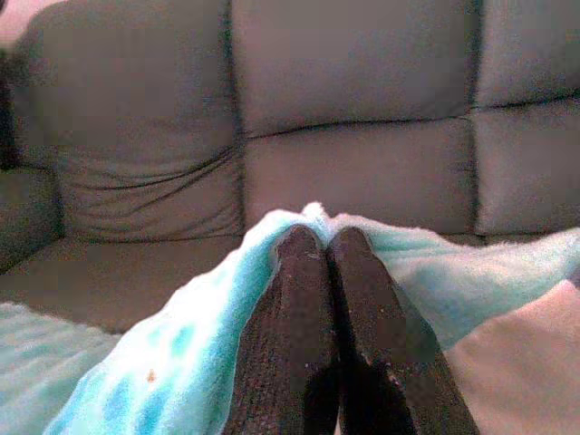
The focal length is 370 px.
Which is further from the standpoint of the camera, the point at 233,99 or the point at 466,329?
the point at 233,99

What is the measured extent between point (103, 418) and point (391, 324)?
8.3 cm

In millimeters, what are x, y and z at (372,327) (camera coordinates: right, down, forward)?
(14, 19, 61)

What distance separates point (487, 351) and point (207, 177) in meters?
0.868

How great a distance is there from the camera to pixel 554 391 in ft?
0.269

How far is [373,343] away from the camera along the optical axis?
59 mm

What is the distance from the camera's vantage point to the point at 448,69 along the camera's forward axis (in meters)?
0.774

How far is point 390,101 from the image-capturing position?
0.803 m

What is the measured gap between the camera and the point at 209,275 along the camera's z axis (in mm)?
115

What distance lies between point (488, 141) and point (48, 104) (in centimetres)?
104.2

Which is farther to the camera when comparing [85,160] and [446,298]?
[85,160]

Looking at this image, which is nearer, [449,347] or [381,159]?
[449,347]

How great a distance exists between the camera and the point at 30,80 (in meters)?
0.923

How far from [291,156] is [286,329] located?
2.695 ft

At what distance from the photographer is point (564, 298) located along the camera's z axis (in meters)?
0.089

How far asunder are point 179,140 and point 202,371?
85.7 cm

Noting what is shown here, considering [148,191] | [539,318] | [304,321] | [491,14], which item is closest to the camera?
[304,321]

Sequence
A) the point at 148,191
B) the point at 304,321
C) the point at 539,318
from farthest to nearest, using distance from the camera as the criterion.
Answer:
1. the point at 148,191
2. the point at 539,318
3. the point at 304,321

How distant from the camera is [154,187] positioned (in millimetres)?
905

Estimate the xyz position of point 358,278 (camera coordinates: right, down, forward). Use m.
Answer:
(0.014, 0.013, 0.073)

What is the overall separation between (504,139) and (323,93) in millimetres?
404

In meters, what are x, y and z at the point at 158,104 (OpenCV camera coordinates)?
(-0.304, -0.257, 0.853)

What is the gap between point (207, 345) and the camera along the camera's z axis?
87 mm
